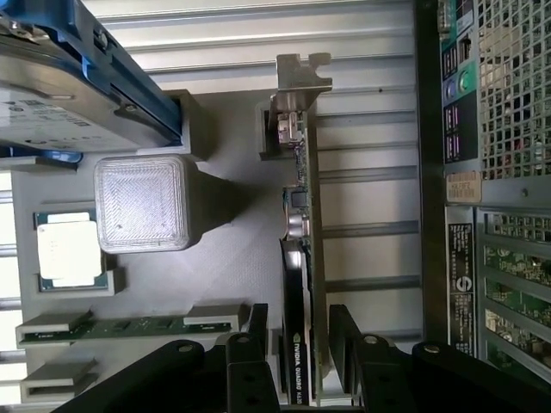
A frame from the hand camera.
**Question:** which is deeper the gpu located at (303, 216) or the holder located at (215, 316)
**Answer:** the holder

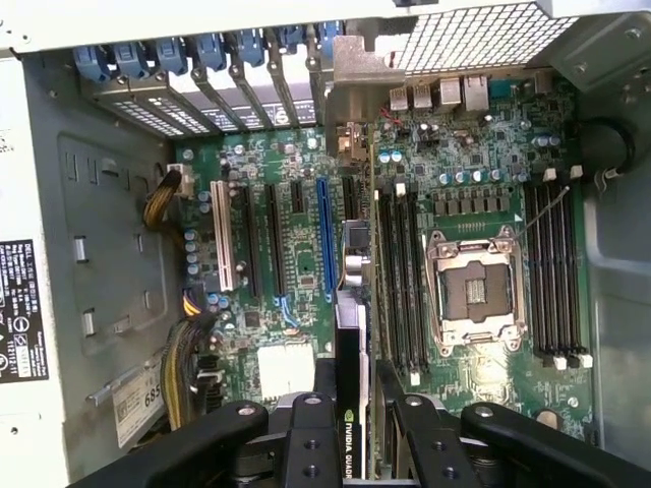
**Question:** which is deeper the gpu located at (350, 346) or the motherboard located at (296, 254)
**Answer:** the motherboard

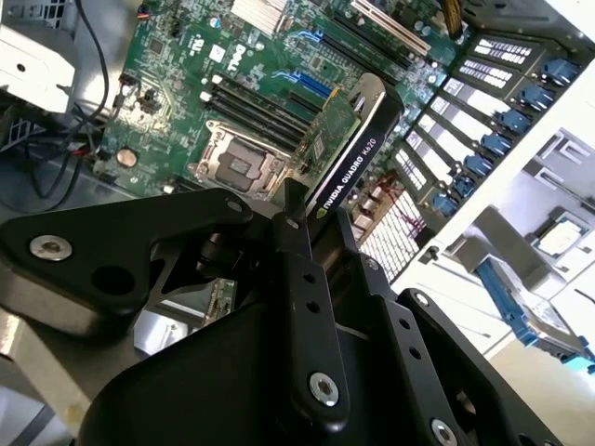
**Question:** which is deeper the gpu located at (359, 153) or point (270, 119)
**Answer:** point (270, 119)

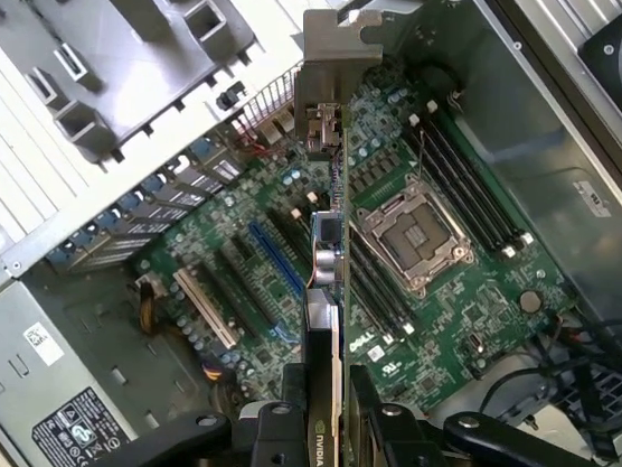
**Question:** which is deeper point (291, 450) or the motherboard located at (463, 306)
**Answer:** the motherboard located at (463, 306)

